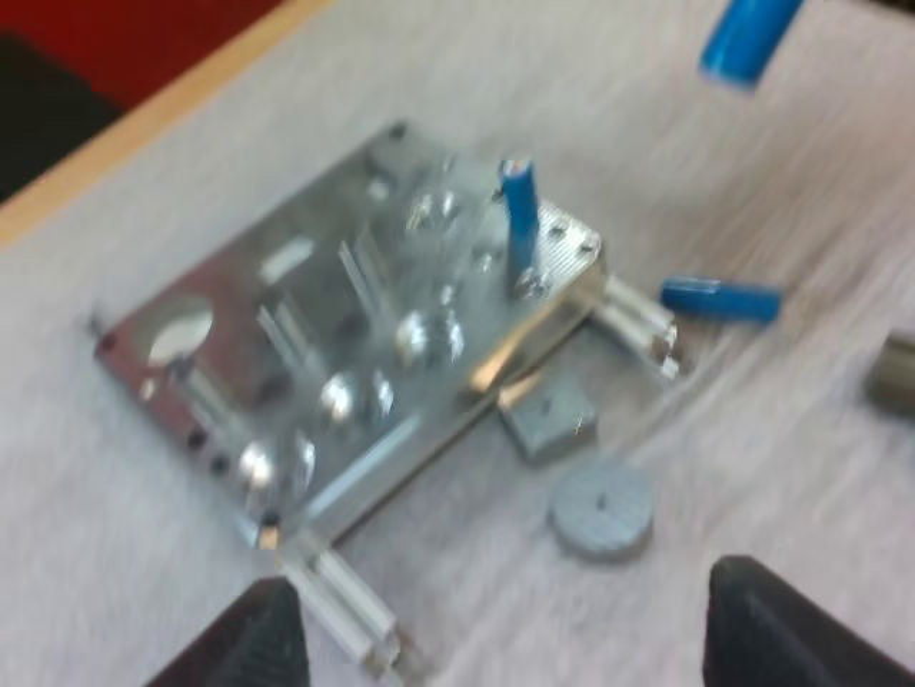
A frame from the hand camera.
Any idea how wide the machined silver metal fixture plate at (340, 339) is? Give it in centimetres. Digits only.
22.3
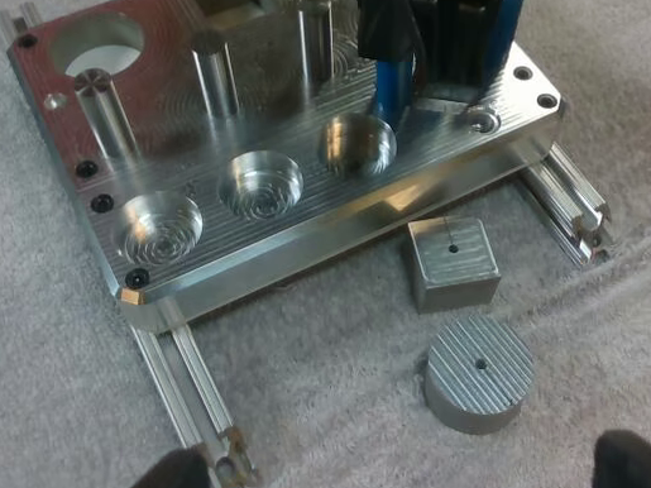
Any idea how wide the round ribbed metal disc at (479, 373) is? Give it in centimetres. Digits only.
4.7
